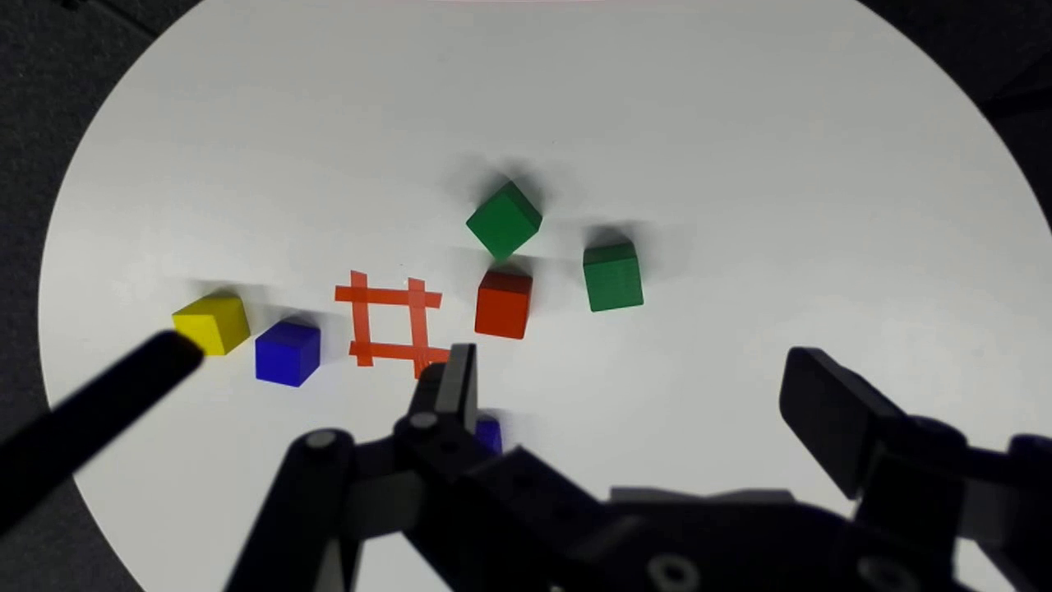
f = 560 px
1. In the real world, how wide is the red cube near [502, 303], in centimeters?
Maybe 5.0 cm.
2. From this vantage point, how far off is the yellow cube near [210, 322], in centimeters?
59.3 cm from the camera.
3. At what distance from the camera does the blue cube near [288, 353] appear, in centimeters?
Approximately 59.3 cm.
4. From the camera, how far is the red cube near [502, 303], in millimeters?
It's 540 mm away.
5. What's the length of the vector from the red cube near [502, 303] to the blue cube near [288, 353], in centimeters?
Roughly 23.9 cm in a straight line.
